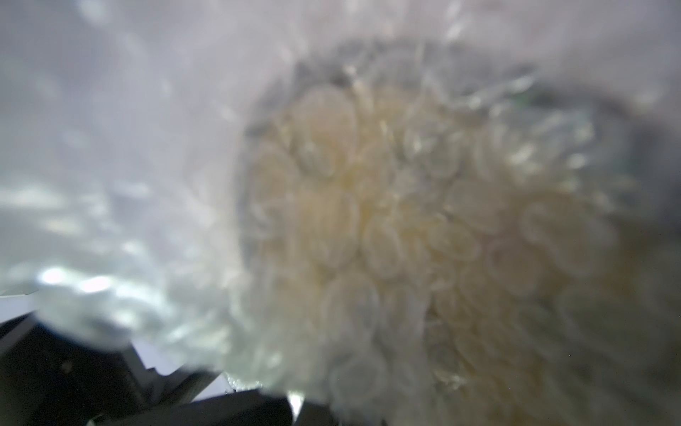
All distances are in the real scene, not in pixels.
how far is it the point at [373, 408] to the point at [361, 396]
1.1 cm

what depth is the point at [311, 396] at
8.2 cm

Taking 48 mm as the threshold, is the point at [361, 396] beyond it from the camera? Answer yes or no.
yes

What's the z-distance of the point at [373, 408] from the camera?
7.0 cm

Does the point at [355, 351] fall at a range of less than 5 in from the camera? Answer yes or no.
yes

